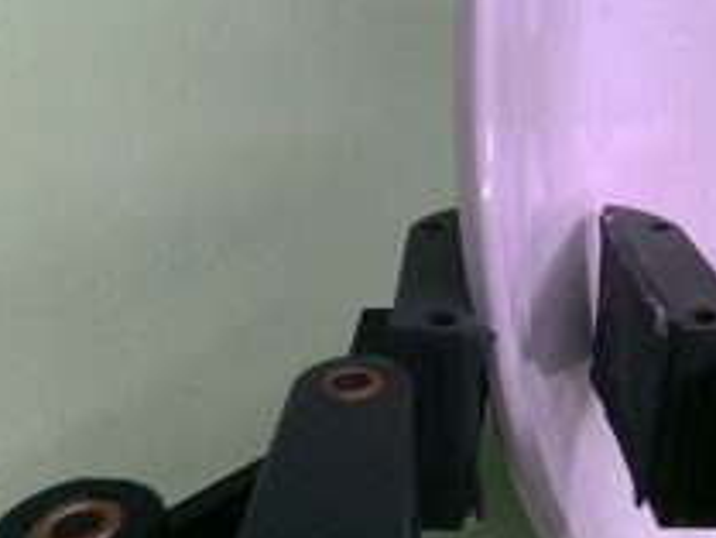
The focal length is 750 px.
> Which one is farther, camera-wise: point x=515, y=450 or the plate seen at x=697, y=66?
plate seen at x=697, y=66
> What depth does the camera see point x=683, y=162 at (mm)? Leave out the unit.
153
> i need the depth for point x=217, y=97
(in mm) Leave out the unit.
166
> Is point x=22, y=159 at less than 200 mm from the camera?
Yes.
> Measure how far the plate seen at x=697, y=66 and point x=22, y=159 are from each other. (in mm) Leave out the unit.
134
